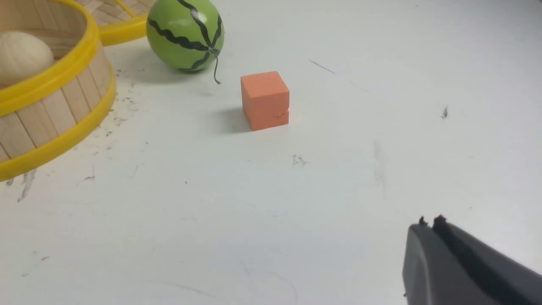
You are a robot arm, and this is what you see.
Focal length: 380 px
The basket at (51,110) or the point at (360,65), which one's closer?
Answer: the basket at (51,110)
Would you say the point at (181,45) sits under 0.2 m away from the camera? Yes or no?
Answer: no
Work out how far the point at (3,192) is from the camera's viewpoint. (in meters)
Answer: roughly 0.285 m
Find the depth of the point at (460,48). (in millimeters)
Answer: roughly 412 mm
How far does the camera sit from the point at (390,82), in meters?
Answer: roughly 0.369 m
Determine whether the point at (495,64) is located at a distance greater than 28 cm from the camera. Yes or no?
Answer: yes
